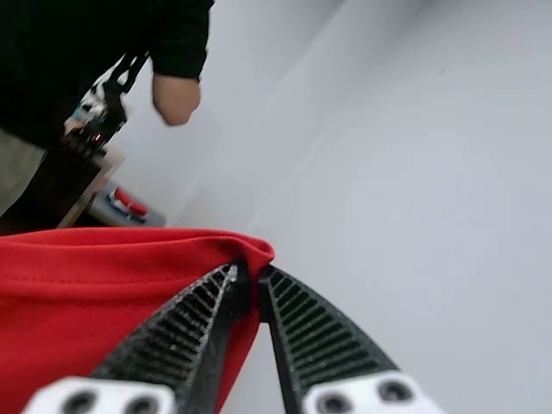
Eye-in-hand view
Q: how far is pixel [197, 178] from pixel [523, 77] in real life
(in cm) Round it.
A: 116 cm
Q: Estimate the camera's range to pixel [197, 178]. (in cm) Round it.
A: 161 cm
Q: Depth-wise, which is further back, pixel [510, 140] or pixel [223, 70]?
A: Pixel [223, 70]
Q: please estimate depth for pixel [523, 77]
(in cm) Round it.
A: 79 cm
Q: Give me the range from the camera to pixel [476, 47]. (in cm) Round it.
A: 98 cm
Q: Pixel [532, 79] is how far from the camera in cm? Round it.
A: 76 cm
